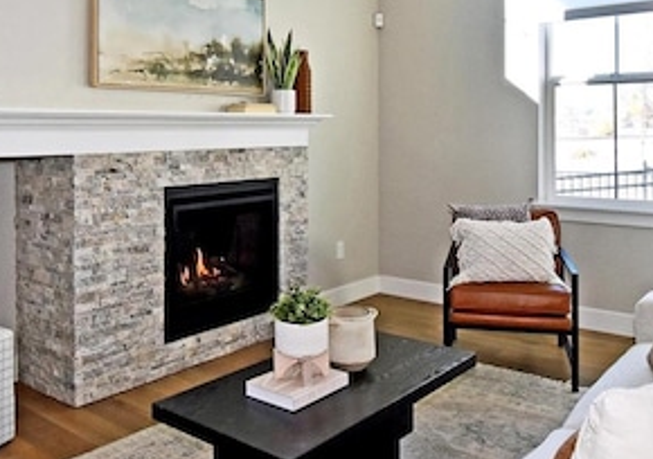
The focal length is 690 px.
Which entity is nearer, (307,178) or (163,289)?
(163,289)

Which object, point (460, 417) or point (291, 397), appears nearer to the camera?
point (291, 397)

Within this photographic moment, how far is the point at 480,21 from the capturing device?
4874 mm

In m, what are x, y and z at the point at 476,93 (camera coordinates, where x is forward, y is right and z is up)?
(4.96, 1.08, 1.00)

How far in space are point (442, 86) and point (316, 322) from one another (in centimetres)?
325

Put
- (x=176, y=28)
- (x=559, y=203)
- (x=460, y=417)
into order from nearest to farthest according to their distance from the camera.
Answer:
(x=460, y=417) < (x=176, y=28) < (x=559, y=203)

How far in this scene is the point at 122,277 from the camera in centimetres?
352

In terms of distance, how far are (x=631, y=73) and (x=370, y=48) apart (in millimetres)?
1935

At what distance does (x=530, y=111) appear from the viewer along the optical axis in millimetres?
4753

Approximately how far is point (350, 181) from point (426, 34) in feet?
4.15

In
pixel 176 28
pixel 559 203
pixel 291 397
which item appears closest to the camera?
pixel 291 397

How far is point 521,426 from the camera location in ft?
10.4

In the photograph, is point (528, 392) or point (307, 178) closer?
point (528, 392)

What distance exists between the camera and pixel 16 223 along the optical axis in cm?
360

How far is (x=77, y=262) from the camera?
3.31 m

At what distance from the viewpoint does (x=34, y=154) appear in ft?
10.2

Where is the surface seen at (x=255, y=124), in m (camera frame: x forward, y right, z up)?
(4.20, -0.44, 0.66)

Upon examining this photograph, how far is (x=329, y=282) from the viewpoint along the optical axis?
17.1 ft

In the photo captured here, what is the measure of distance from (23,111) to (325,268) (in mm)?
2692

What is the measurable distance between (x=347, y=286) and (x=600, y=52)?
2.45 metres

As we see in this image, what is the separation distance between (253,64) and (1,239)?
184 centimetres

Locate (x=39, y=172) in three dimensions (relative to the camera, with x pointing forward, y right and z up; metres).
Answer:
(3.47, -1.46, 0.30)

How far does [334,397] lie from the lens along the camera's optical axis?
2.32 meters
